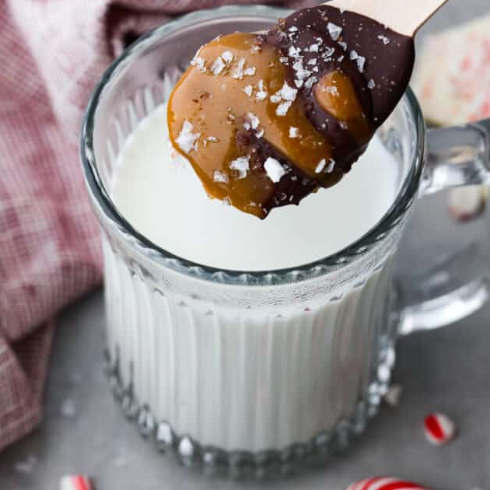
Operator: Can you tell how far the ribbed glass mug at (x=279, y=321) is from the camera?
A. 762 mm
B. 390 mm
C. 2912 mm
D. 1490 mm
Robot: B.
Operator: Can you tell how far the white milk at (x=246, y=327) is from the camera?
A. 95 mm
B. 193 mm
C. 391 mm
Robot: C.
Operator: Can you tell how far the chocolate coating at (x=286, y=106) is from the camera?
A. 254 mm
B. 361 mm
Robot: B.
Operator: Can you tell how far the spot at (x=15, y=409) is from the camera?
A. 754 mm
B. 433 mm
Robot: B.
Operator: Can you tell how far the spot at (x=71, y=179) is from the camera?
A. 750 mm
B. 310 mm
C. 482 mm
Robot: C.
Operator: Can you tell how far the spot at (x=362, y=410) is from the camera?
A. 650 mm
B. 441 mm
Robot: B.
